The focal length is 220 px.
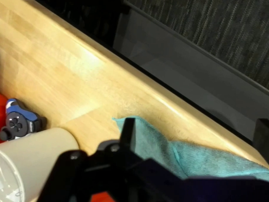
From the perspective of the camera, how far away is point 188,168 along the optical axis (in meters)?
0.294

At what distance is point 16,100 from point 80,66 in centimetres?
16.1

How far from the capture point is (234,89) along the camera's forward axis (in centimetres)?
120.9

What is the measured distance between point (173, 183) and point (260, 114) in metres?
1.299

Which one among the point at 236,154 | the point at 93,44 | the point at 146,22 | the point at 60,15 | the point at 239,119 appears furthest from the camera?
the point at 146,22

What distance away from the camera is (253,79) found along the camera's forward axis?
1151mm

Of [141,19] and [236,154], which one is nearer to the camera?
[236,154]

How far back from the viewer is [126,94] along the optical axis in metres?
0.328

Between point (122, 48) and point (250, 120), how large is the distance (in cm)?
93.0

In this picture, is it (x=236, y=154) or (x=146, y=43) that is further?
(x=146, y=43)

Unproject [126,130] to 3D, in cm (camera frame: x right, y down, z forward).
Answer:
(-0.5, 1.8, 13.5)

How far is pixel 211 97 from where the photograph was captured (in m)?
1.286

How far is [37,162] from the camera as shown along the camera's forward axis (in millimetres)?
318

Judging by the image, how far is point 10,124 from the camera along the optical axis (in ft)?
1.319

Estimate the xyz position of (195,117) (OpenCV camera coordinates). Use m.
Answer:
(0.082, 0.022, 0.287)

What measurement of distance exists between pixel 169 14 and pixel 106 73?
1086 millimetres

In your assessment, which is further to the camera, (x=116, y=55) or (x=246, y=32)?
(x=246, y=32)

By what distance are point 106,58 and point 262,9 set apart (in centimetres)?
107.0

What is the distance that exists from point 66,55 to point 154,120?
183mm

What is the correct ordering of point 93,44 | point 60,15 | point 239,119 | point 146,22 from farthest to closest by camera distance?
1. point 146,22
2. point 239,119
3. point 60,15
4. point 93,44

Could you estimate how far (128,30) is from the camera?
1.433 m

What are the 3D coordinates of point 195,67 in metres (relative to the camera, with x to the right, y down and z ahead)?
(0.369, -0.206, 1.293)

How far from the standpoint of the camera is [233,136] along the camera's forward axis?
284 mm
